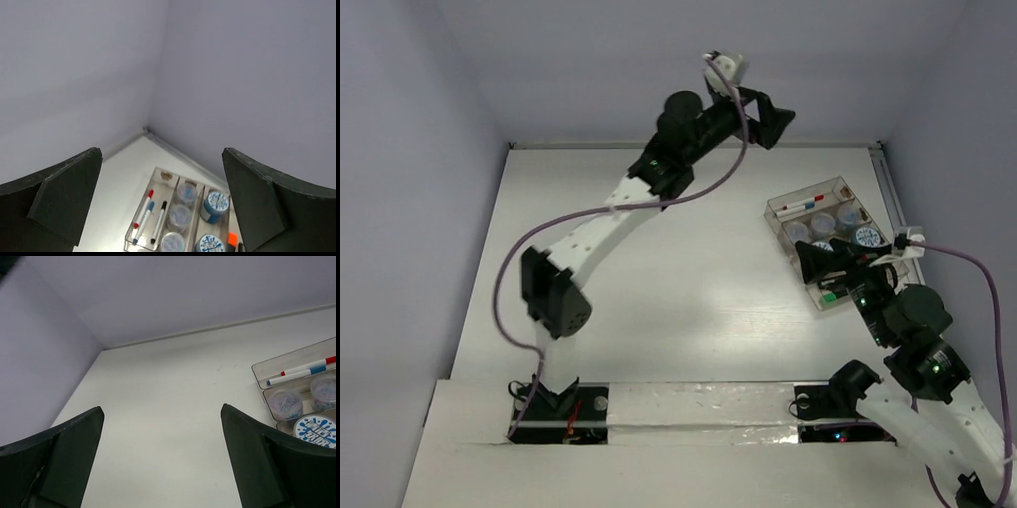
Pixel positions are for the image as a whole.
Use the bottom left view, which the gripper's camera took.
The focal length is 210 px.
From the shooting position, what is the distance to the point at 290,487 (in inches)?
2.60

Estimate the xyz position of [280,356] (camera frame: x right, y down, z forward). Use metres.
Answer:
(0.246, -0.060, 0.455)

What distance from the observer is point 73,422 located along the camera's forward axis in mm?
110

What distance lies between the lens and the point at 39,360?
0.820 metres

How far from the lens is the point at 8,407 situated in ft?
2.383

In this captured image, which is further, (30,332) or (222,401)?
(30,332)

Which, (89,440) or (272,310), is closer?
(89,440)

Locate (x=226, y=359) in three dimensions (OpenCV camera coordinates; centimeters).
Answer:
(16.7, -7.0, 60.4)

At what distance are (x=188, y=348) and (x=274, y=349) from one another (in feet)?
0.896

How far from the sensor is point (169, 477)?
453 millimetres

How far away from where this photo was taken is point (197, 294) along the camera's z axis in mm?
695

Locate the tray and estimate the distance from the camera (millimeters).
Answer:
(257, 369), 480 millimeters

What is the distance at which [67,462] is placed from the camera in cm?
9.8

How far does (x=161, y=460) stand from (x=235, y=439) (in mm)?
401

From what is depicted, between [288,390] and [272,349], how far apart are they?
0.188 metres

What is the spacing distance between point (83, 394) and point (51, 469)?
80.7cm

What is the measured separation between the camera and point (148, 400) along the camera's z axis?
2.099ft

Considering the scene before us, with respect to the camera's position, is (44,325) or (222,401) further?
(44,325)
